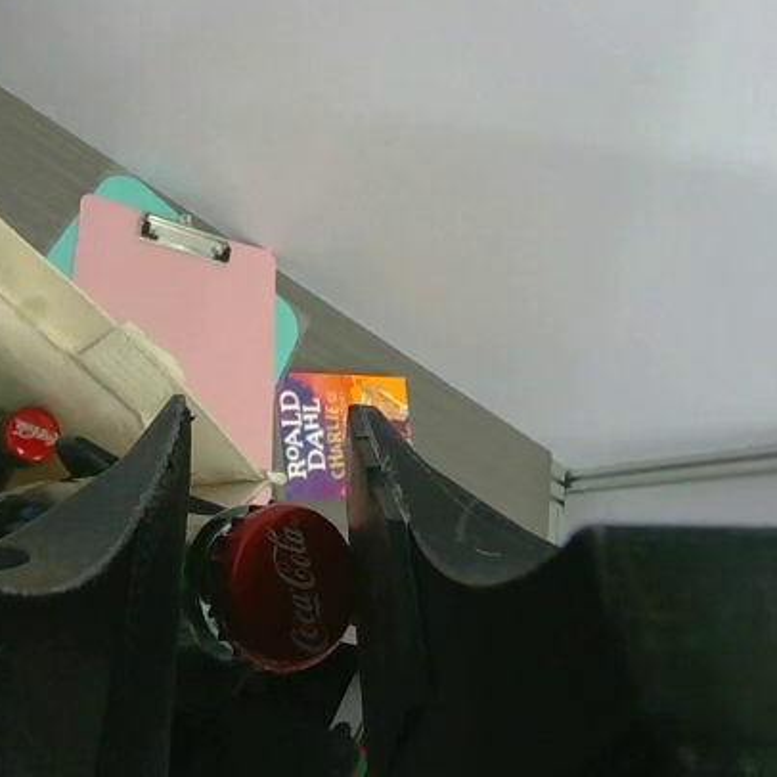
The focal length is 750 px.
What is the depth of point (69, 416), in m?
0.356
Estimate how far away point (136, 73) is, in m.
0.611
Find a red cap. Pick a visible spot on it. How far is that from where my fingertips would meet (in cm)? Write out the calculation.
Where the fingertips would meet: pixel (277, 414), depth ≈ 14.9 cm
Red cap: pixel (286, 603), depth ≈ 11.5 cm
Ahead = object depth - fingertip depth = 11.5 - 14.9 = -3.4 cm
Right of the fingertips ≈ 0.2 cm
Down from the fingertips ≈ 2.5 cm
Straight-line distance = √(ahead² + right² + down²) = √((-3.4)² + 0.2² + 2.5²) = 4.2 cm
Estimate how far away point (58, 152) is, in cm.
67.4
